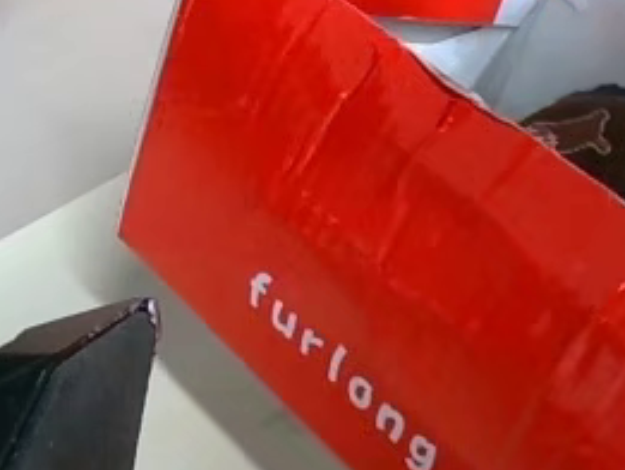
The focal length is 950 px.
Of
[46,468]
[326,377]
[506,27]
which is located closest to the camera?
[46,468]

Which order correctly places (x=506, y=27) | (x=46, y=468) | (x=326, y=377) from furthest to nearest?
(x=506, y=27) → (x=326, y=377) → (x=46, y=468)

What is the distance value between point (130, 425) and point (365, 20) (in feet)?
0.33

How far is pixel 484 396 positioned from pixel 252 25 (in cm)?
8.7

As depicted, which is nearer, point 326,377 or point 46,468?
point 46,468

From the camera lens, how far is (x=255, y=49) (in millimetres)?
193

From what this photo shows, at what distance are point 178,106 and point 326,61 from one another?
1.75 inches

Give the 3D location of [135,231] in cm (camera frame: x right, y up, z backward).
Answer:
(-4.2, 0.1, -23.2)

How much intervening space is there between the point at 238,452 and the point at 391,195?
8.9cm

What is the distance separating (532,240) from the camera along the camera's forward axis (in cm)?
15.7

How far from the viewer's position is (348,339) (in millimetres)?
188

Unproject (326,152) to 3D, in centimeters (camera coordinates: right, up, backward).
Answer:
(0.3, 1.6, -18.4)

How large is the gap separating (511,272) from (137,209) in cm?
10.3

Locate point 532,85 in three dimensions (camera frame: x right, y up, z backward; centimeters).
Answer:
(6.7, 4.5, -28.4)

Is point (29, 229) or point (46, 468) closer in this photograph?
point (46, 468)

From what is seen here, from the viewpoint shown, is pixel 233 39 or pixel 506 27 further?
pixel 506 27

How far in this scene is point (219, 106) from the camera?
202mm

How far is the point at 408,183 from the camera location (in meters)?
0.17

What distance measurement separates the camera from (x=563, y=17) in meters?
0.27

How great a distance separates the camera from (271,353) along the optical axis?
206mm

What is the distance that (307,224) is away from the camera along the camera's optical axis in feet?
0.63

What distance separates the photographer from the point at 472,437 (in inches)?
6.78

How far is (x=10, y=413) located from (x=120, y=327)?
0.95 inches
